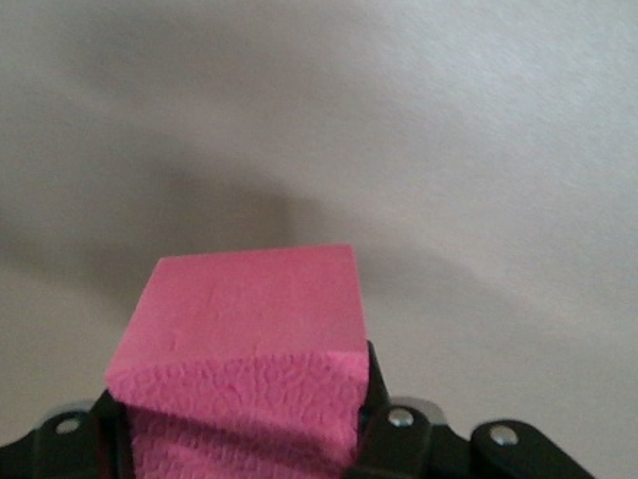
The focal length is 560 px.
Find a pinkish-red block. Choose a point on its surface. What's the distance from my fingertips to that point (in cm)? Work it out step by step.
Where the fingertips would meet: at (254, 363), depth ≈ 16.4 cm
Pinkish-red block: at (237, 368), depth ≈ 11.6 cm
Ahead = object depth − fingertip depth = 11.6 − 16.4 = -4.8 cm
Right of the fingertips ≈ 0.0 cm
Down from the fingertips ≈ -1.7 cm
Total distance = √(ahead² + right² + down²) = √((-4.8)² + 0.0² + (-1.7)²) = 5.1 cm
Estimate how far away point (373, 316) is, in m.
0.222
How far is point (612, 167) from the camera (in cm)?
20.0
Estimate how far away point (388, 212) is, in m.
0.212
